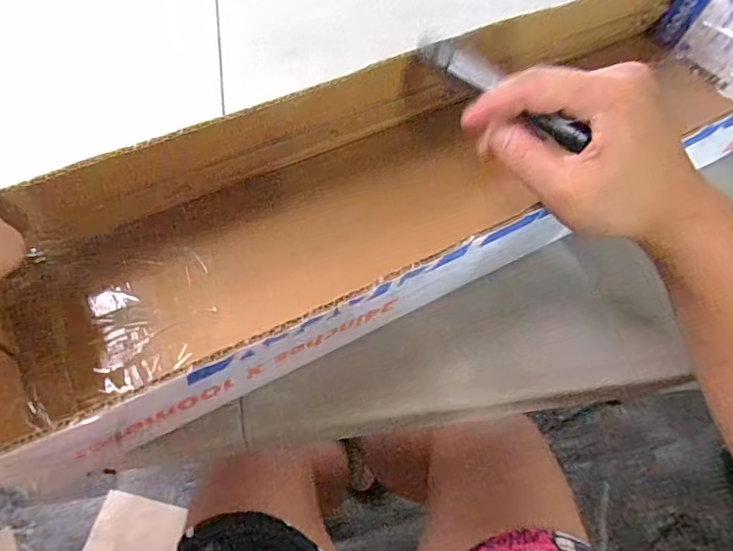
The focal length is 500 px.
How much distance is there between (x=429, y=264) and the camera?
28.2 centimetres

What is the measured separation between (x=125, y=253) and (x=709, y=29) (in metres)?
0.52

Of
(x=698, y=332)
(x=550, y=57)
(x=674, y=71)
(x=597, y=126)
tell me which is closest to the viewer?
(x=597, y=126)

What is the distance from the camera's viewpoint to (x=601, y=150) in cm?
26.2

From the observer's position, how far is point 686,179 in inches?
10.98

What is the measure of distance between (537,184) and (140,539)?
38.36 inches

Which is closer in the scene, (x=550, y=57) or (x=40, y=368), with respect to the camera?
(x=40, y=368)

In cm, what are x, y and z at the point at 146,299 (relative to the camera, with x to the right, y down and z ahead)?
(-15.3, 1.6, 33.5)

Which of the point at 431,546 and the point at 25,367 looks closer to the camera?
the point at 25,367

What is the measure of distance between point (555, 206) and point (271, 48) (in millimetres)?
339

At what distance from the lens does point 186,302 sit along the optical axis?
0.35 m

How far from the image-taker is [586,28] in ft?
1.45

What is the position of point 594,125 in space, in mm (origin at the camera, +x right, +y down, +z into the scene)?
(114, -76, 263)

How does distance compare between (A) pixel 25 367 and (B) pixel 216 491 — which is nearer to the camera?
(A) pixel 25 367

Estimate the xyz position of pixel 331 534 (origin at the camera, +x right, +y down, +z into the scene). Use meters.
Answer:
(-0.041, 0.283, 0.552)

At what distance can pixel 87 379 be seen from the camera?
11.93 inches

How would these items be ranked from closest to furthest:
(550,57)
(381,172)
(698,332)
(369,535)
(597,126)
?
1. (597,126)
2. (698,332)
3. (381,172)
4. (550,57)
5. (369,535)

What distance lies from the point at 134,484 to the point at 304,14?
34.63 inches

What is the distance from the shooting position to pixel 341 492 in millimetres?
567

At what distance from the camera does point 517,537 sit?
46.1 cm

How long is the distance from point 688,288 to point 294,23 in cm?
42.0

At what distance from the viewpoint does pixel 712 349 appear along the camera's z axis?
0.30 metres

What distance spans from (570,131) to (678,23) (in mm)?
313
